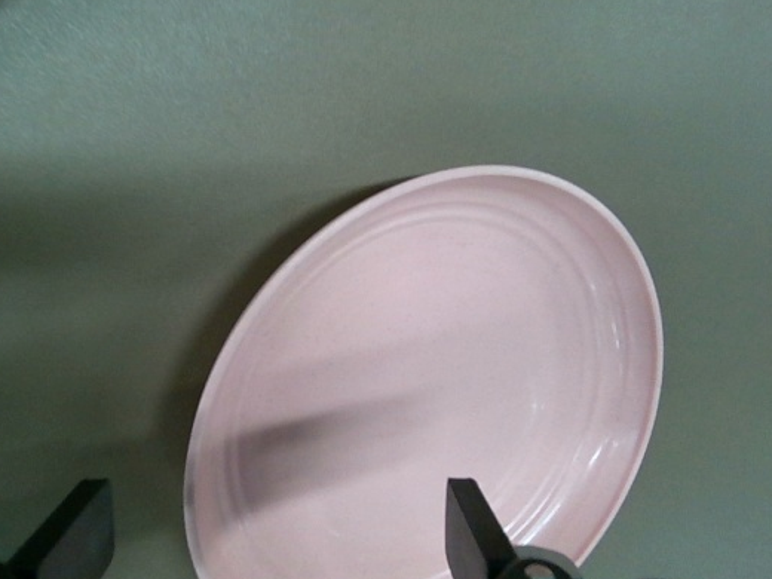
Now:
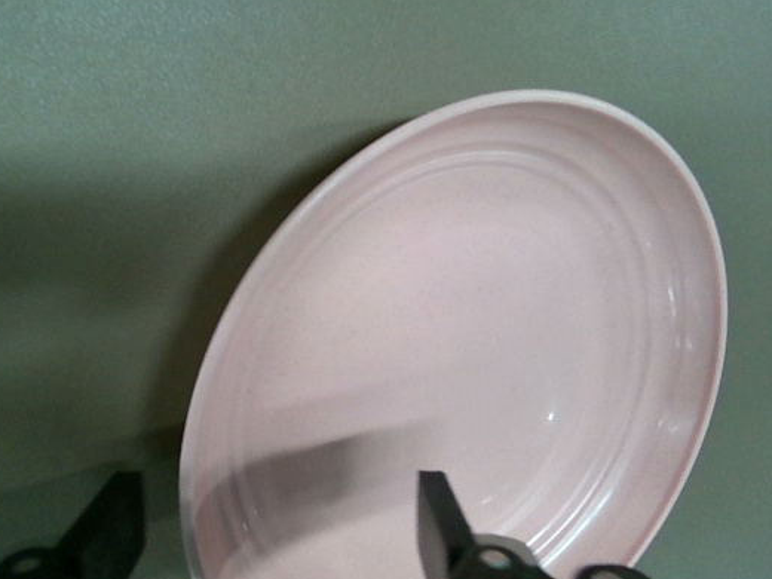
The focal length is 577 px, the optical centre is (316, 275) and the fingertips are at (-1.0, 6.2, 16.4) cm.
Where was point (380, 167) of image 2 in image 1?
[376, 215]
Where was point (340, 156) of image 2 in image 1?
[340, 206]
